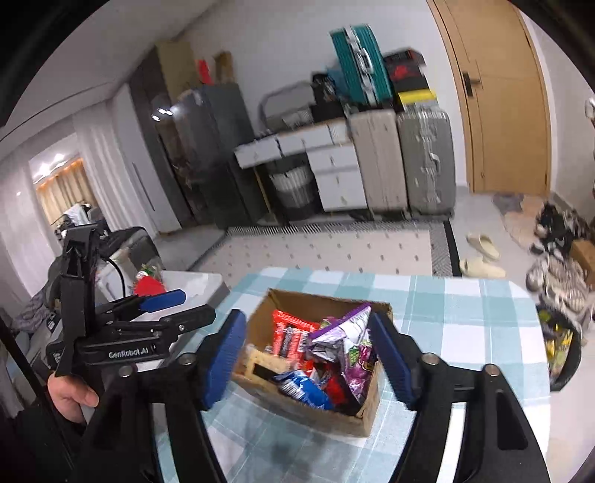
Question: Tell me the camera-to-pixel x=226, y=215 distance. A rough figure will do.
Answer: 2244 millimeters

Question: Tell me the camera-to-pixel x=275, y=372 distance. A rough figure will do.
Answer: 252 millimeters

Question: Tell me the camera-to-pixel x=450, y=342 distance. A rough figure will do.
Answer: 279 millimeters

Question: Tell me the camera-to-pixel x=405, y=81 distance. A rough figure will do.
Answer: 1099 millimeters

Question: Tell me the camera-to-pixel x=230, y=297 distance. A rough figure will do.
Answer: 534 millimeters

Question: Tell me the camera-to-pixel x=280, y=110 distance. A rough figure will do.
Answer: 1838 millimeters

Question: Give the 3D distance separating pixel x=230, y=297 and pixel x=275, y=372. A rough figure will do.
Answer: 322 millimeters

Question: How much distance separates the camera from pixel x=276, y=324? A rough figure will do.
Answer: 293 millimeters

